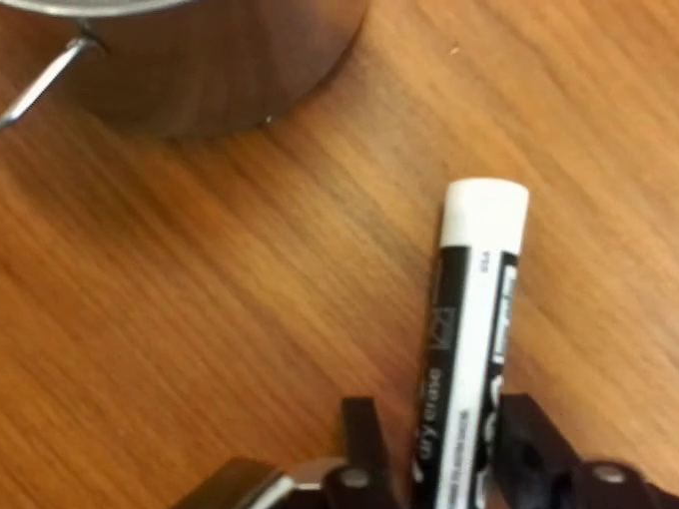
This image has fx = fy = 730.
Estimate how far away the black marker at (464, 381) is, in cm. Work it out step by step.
Physical size ≈ 1.8 cm
Edges: (424, 376), (502, 387)
Size in pixels = √((502 - 424)² + (387 - 376)²) = 79 px
Distance from the camera = focal length × physical size / size in pixels = 730 × 1.8 / 79 = 16.6 cm
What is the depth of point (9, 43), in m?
0.187
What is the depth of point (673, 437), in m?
0.180
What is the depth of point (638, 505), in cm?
11.6
